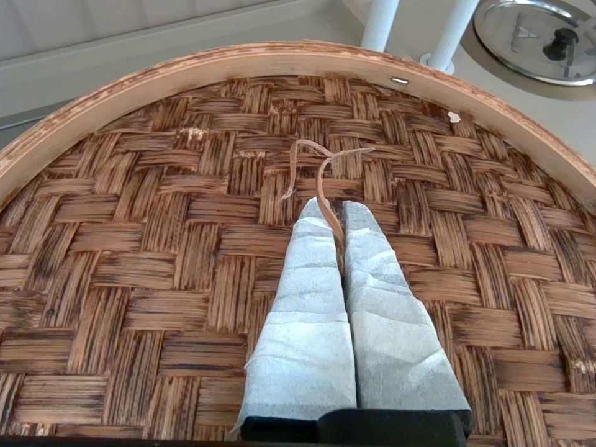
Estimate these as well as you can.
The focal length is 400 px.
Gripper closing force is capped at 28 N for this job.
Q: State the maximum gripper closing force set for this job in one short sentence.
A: The maximum gripper closing force is 28 N.
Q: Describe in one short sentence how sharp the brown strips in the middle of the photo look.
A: The brown strips are reasonably sharp, with their individual fibres visible.
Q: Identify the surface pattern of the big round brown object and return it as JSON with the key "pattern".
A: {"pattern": "woven"}
Q: Could you check which is nearer to the camera, the thin bamboo loop handle at (320,162) or the spot at (585,347)?
A: Between the spot at (585,347) and the thin bamboo loop handle at (320,162), the nearer to the camera turns out to be the spot at (585,347).
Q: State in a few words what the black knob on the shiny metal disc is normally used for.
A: Lifting the metal lid
